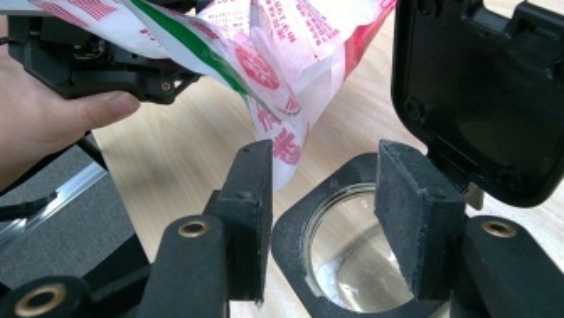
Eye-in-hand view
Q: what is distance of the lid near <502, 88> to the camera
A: Measured from the camera, the lid near <502, 88> is 11.0 cm away.
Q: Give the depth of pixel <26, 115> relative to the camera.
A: Looking through the camera, pixel <26, 115> is about 22.8 cm away.
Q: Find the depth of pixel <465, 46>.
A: In camera coordinates, pixel <465, 46> has a depth of 11.4 cm.
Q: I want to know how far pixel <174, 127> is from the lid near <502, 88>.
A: The estimated distance from the lid near <502, 88> to pixel <174, 127> is 30.4 cm.
